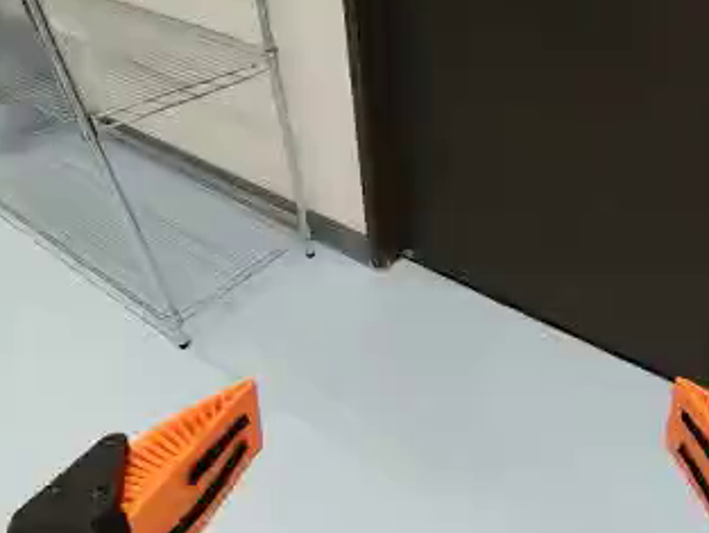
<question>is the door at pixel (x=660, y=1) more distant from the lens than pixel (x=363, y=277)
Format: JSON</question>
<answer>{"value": false}</answer>
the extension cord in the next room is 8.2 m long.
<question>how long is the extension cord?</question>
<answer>the extension cord is 8.2 m long.</answer>
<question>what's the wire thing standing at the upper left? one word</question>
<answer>shelf</answer>
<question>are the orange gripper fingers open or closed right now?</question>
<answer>wide open</answer>
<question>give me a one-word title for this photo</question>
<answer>corner</answer>
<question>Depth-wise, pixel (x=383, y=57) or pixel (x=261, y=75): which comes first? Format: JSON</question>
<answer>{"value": "pixel (x=383, y=57)"}</answer>
